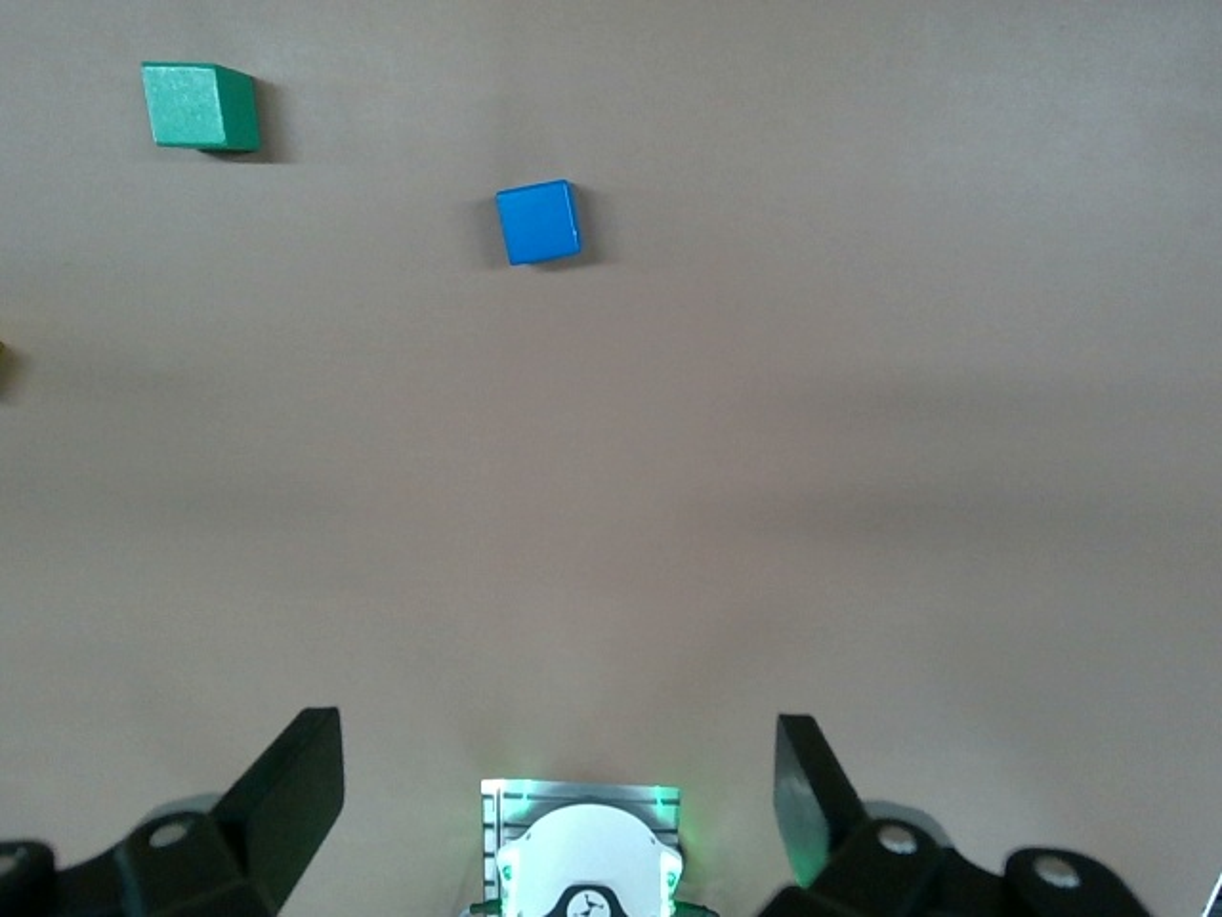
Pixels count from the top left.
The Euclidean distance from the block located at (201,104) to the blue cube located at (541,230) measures 23.3 cm.
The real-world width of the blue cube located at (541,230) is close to 5.0 cm.
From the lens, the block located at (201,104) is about 47.7 cm away.
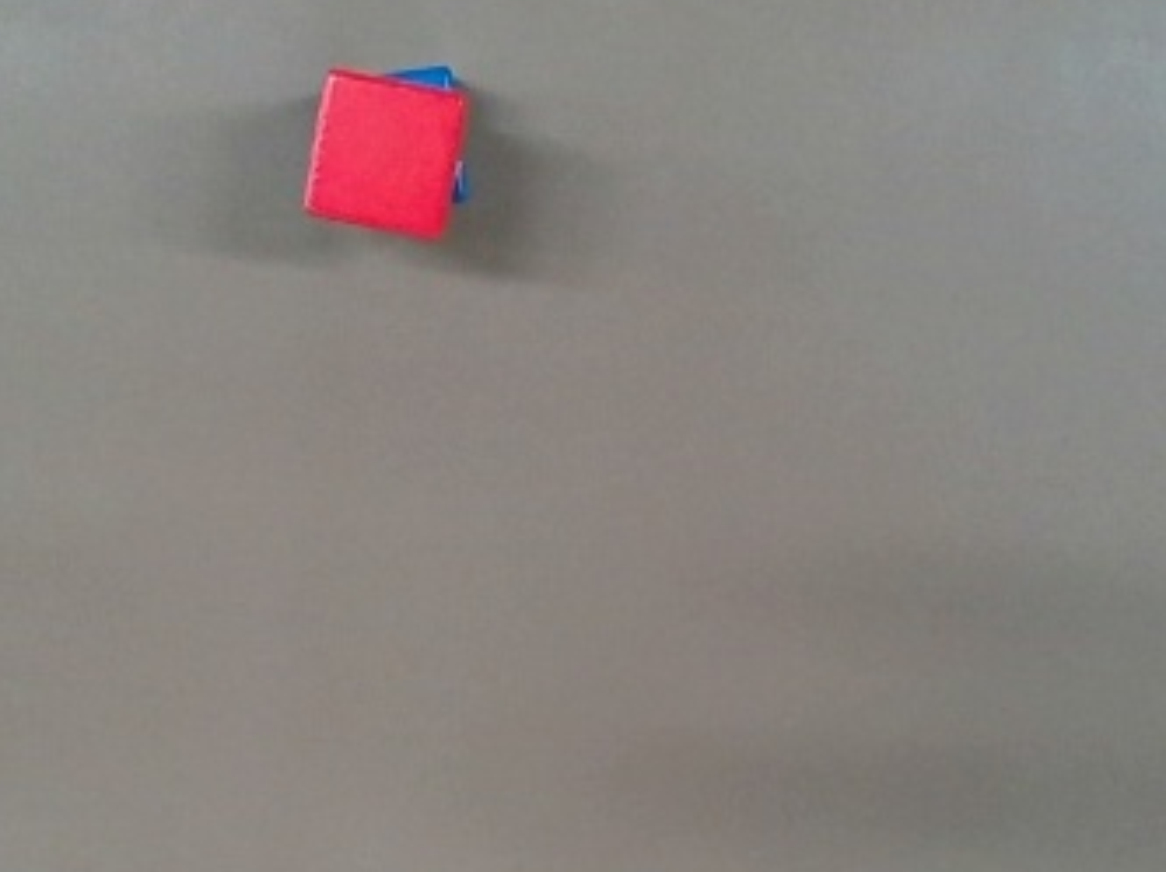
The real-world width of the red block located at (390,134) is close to 5.0 cm.
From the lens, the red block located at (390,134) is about 46.5 cm away.
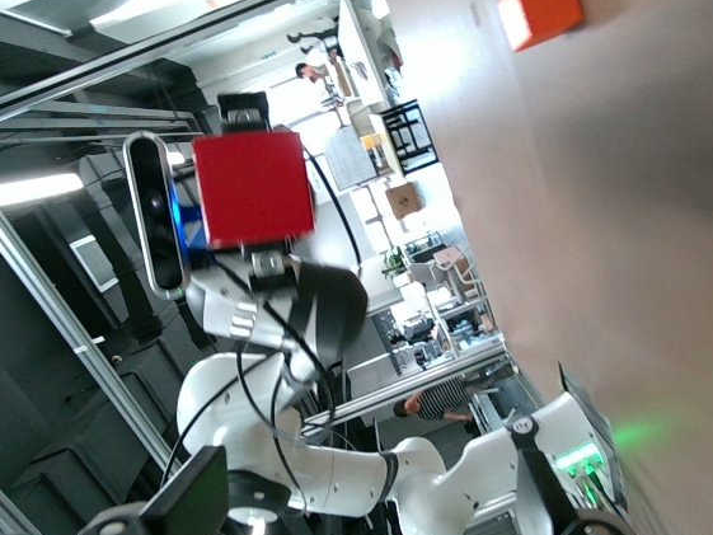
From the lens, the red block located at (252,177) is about 30.7 cm away.
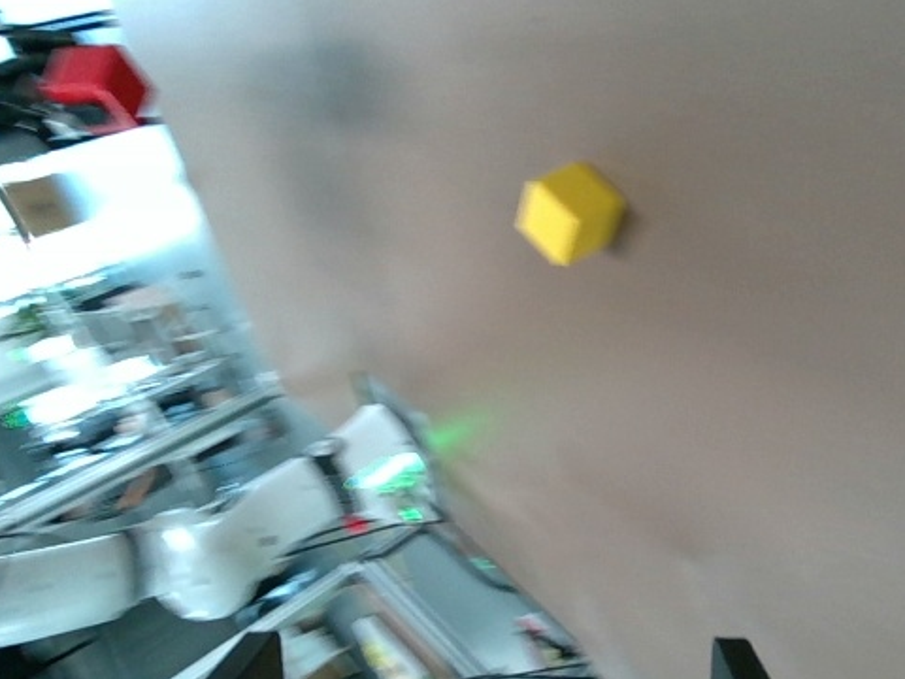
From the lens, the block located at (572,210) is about 52.5 cm away.
